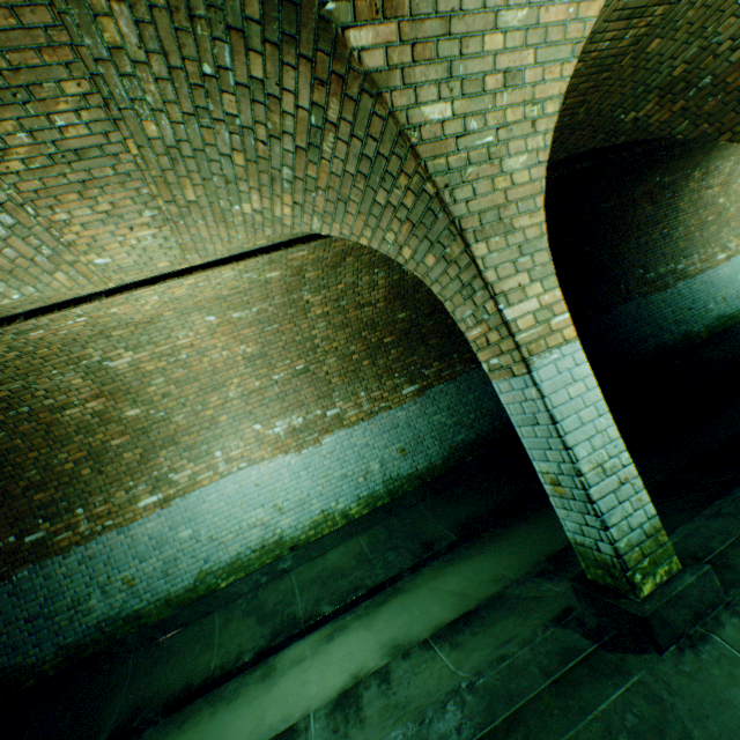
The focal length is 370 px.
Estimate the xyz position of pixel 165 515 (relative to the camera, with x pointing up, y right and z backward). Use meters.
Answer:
(-2.42, -3.40, -6.17)

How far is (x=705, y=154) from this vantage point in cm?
850

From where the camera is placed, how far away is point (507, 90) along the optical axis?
229 cm

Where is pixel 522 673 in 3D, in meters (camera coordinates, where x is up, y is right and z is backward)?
(-2.01, 1.01, -2.45)

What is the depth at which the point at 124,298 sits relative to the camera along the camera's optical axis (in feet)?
14.0

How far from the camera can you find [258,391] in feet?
21.9

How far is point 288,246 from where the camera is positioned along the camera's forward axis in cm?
471

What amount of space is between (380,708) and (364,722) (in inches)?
6.2

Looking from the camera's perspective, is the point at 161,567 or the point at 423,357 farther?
the point at 423,357

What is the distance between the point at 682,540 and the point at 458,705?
7.33 ft

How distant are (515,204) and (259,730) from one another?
525 centimetres

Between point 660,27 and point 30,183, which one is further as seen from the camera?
point 660,27

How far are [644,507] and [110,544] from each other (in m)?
7.16

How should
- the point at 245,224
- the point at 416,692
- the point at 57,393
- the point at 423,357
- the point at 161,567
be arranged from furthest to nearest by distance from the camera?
1. the point at 423,357
2. the point at 161,567
3. the point at 57,393
4. the point at 245,224
5. the point at 416,692

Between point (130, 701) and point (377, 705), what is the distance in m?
4.02

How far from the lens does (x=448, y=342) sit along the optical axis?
7.85m

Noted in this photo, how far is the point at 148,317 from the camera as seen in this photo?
4.92 meters

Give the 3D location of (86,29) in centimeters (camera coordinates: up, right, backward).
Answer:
(175, -146, -190)

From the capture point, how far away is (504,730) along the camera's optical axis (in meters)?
2.13

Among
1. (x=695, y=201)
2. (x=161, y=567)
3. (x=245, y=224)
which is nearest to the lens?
(x=245, y=224)

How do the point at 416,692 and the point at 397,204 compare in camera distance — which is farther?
the point at 416,692

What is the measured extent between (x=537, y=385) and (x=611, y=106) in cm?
447

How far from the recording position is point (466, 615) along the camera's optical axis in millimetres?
3822
